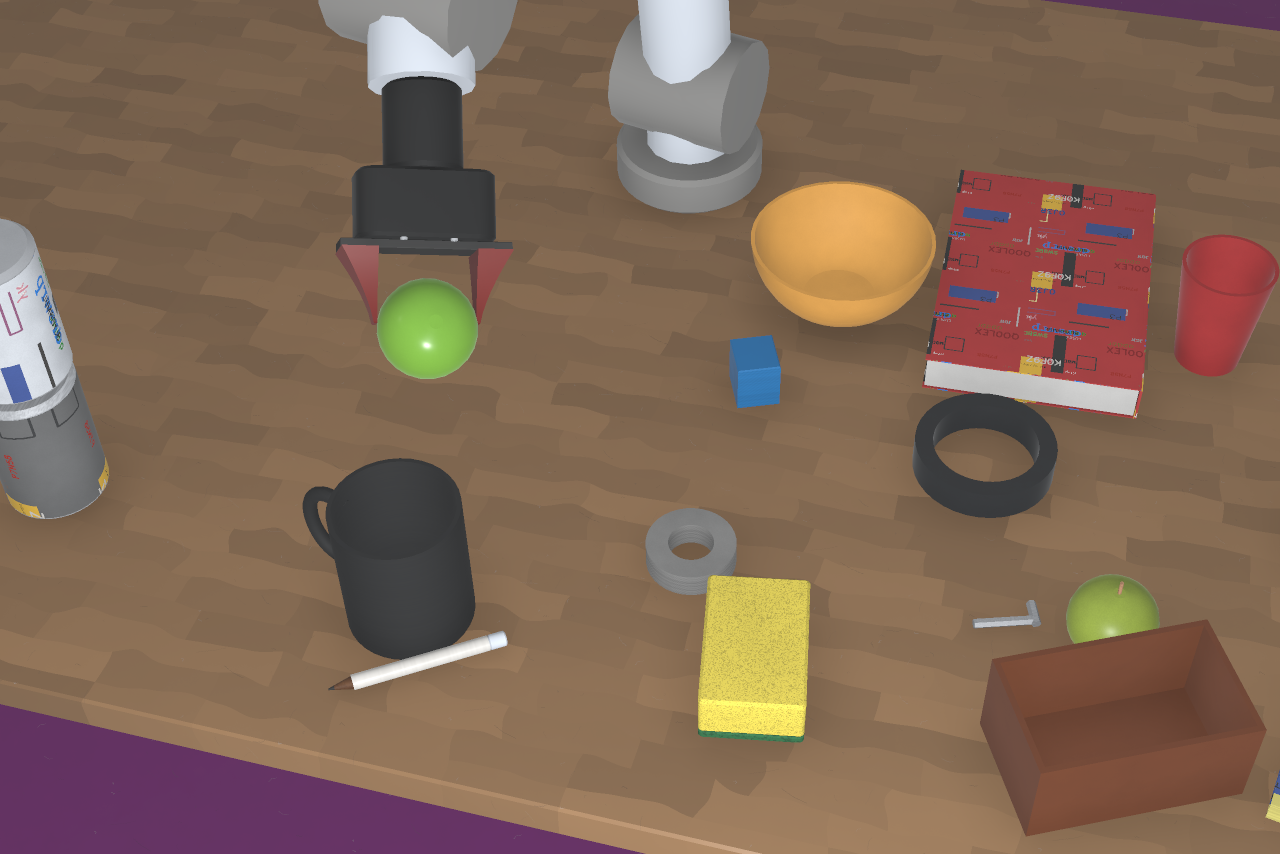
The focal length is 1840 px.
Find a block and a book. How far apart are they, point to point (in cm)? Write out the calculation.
Block: at (754, 371), depth ≈ 136.4 cm
Book: at (1044, 294), depth ≈ 142.8 cm
Offset in the image plane ≈ 23.7 cm
Depth offset = 142.8 − 136.4 = 6.4 cm
Distance = √(offset in the image plane² + depth offset²) = √(23.7² + 6.4²) = 24.5 cm
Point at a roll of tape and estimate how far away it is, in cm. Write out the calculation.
Location: (977, 491)
Edges: (914, 443), (1054, 467)
Apparent span = √((1054 − 914)² + (467 − 443)²) = 142 px
True span ≈ 10.0 cm
Depth = focal length × true span ÷ apparent span = 1840 × 10.0 ÷ 142 = 129.6 cm
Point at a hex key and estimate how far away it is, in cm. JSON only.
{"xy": [1012, 621], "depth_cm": 123.7}
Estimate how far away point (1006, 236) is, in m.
1.477
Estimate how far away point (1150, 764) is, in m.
1.098
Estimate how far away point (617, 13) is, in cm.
176.5
